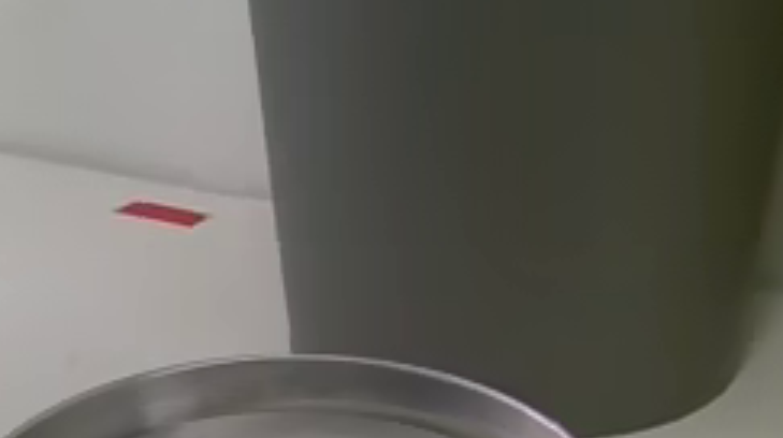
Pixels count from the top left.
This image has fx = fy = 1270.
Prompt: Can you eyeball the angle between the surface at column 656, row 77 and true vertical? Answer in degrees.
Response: approx. 7 deg

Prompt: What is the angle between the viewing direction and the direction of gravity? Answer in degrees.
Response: approx. 72 deg

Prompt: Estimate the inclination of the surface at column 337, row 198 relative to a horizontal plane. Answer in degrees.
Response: approx. 84 deg

